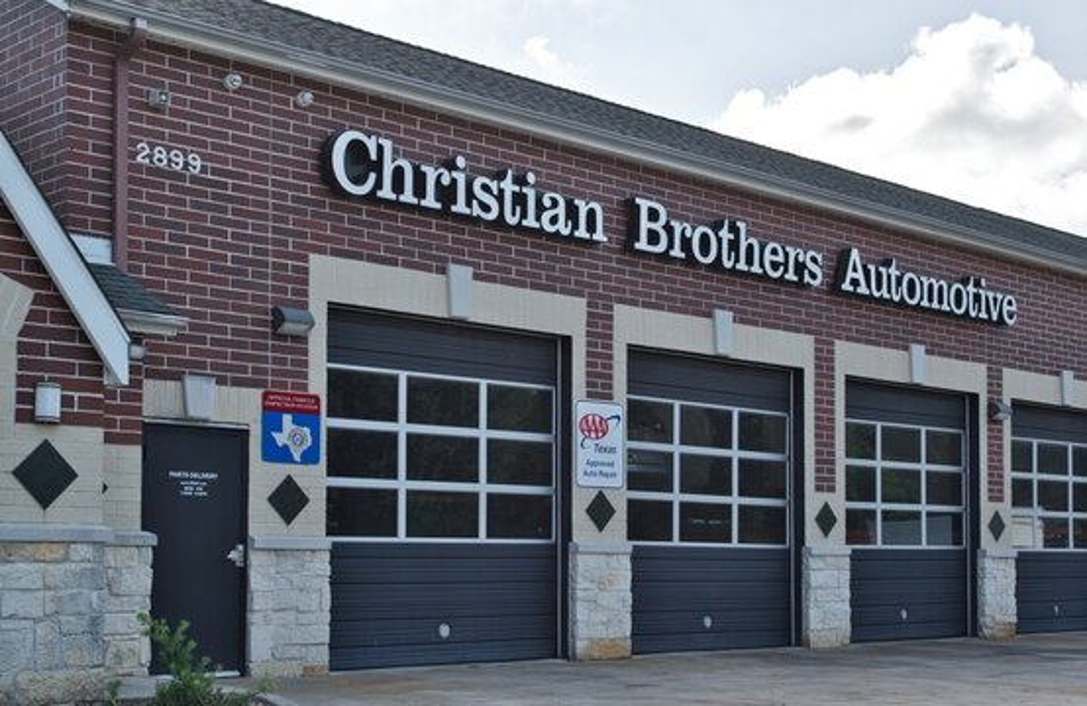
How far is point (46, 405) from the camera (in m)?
12.328
